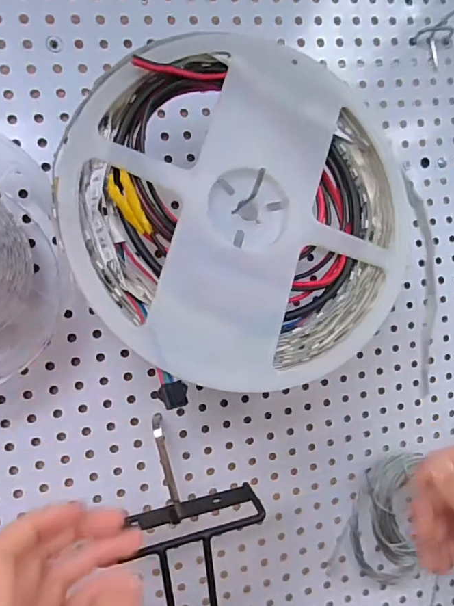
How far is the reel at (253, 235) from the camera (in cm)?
26.8
